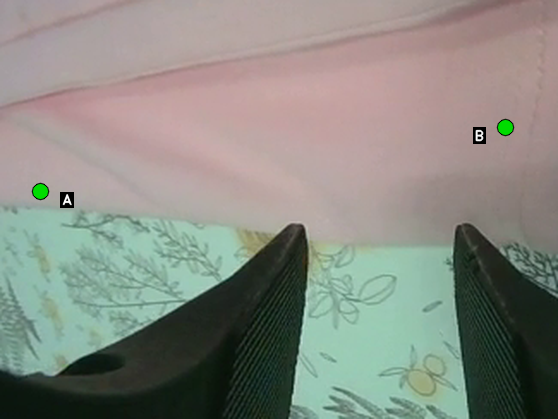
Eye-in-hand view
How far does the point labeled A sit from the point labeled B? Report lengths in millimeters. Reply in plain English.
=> The straight-line distance between the point labeled B and the point labeled A is 266mm.
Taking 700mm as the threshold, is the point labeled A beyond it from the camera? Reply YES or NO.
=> NO
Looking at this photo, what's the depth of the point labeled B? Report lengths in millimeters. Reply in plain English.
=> In this image, the depth of the point labeled B is roughly 170mm.
